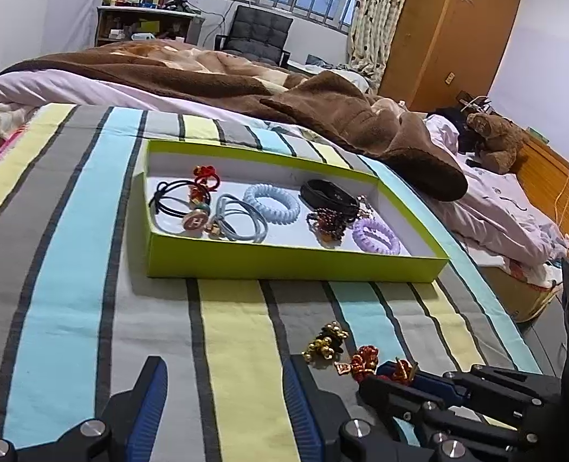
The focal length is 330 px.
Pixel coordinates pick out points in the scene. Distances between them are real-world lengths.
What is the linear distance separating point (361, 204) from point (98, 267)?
31.2 centimetres

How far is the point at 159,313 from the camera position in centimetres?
17.6

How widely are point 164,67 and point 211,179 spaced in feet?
1.932

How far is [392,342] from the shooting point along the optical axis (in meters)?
0.229

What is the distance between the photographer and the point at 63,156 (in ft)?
0.907

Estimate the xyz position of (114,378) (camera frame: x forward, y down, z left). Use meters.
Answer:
(0.134, 0.071, 0.081)

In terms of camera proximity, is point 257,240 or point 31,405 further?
point 257,240

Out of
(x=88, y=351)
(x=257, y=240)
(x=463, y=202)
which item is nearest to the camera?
(x=88, y=351)

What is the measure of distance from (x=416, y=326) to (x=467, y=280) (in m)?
0.157

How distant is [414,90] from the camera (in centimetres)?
196.0

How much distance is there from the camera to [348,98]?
866mm

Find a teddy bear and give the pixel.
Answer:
(496, 134)

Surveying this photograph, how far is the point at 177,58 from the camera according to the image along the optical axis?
0.967 meters

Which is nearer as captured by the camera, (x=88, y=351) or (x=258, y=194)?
(x=88, y=351)

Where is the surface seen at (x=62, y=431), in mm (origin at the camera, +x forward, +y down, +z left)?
(101, 86, 94)

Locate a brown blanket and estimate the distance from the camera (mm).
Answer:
(282, 89), 905 mm

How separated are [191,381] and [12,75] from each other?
73.4cm

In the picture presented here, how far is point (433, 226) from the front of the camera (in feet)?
1.442

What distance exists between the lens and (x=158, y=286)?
0.191 metres

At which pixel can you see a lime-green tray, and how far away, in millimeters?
[282, 265], 227 millimeters
